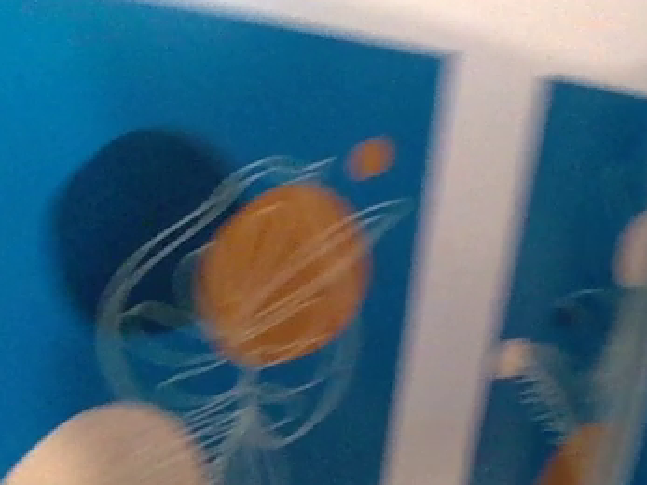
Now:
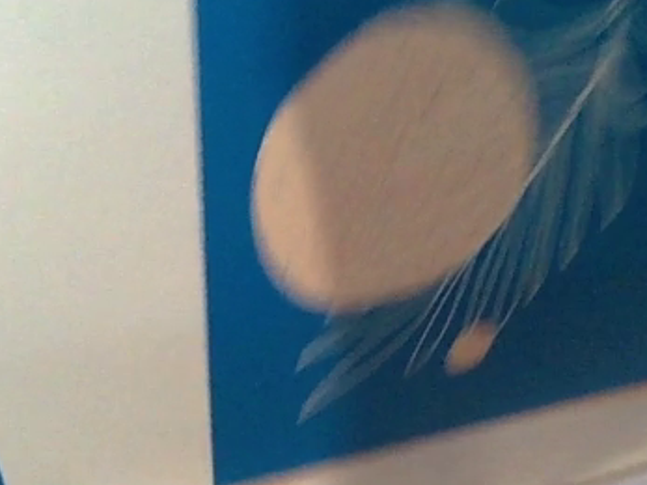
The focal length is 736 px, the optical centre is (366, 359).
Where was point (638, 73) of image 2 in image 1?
[270, 417]
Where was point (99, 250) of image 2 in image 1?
out of view
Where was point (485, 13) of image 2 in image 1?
[148, 404]
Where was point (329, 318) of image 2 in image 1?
out of view
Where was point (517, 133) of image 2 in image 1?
[189, 463]
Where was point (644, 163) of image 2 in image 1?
[293, 468]
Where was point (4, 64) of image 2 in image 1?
out of view
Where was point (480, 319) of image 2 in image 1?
out of view
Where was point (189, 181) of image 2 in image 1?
out of view
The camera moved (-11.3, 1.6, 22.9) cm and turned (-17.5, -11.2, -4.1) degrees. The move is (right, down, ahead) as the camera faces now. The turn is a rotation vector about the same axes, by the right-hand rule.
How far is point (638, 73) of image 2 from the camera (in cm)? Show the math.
Match in image 1: (270, 417)
Lens distortion: small
Without the rotation = (270, 417) rotated by (17.5, 11.2, 4.1) degrees = (419, 187)
Disparity in x = 419 − 638 = -219 px
Pixels from centre = 419 − 366 = 53 px
Depth = (focal length × move right − pixels from centre × move ahead) / disparity = (736 × (-11.3) − 53 × 22.9) / (-219) = (-8316.8 − 1213.7) / (-219) = -9530.5 / (-219) = 43.5 cm
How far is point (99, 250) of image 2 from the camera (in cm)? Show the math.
Match in image 1: out of view, so can't triangulate
Estimated depth ≈ 36.2 cm
